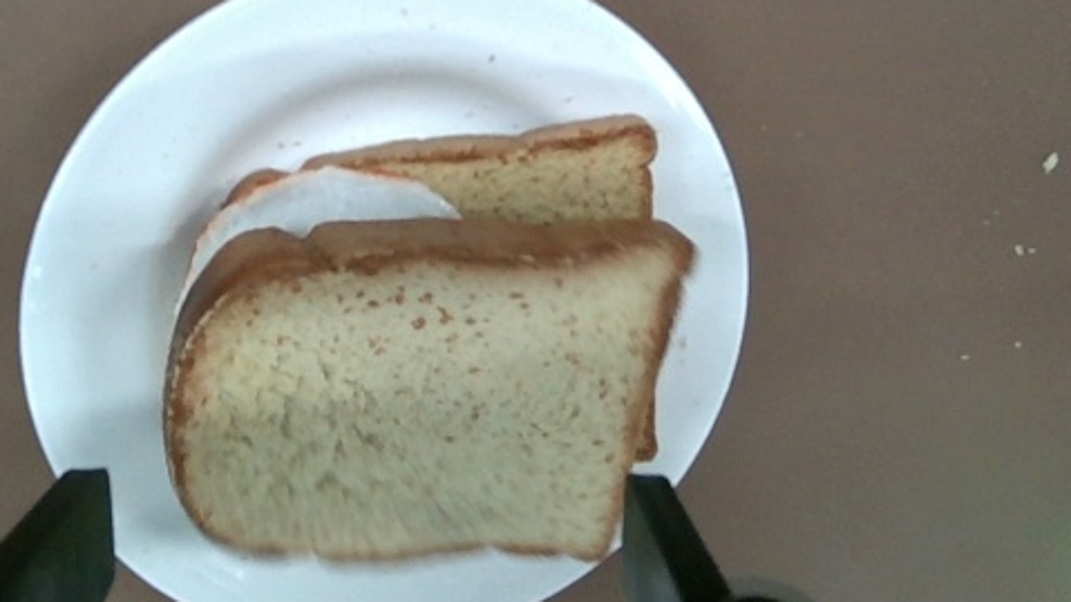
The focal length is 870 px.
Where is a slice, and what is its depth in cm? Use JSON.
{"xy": [394, 388], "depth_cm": 21.4}
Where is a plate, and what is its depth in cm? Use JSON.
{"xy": [361, 52], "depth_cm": 25.0}
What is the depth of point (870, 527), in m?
0.370
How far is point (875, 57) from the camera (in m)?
0.318
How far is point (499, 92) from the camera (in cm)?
26.2
